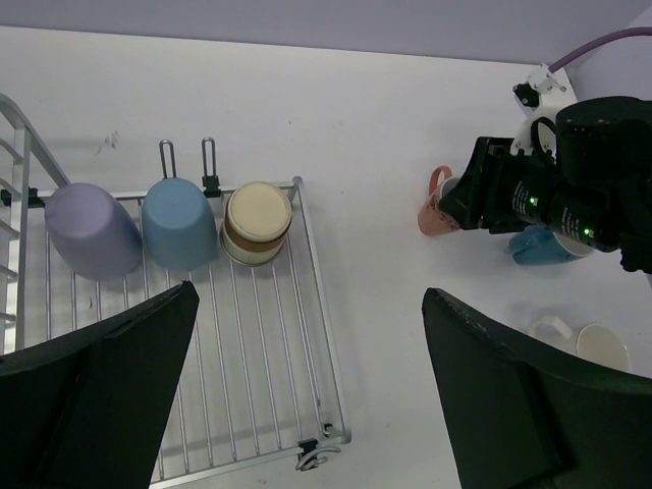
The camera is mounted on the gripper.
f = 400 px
To switch this shot from landscape to portrait, suppose you rotate it a quarter turn to the left, counterclockwise. Would the blue cup at (179, 231) then sit below or above the mug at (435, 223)?
Answer: Below
If the arm picks up the mug and sets it down on the lavender cup at (94, 233), is its sideways motion in the image leftward?
Answer: Yes
To tap the lavender cup at (94, 233) on the edge farthest from the gripper, which edge should the gripper aim for, right or left as seen by the camera?
Answer: Left
Suppose a person claims the mug is closer to the lens than the lavender cup at (94, 233). Is that person wrong or right?
Answer: Wrong
Would the camera flash's light be weaker by the time it reached the blue cup at (179, 231) than at the mug?
Answer: No
To move the blue cup at (179, 231) off the picture by the shortest route, should it be slid left or right?
Answer: Left
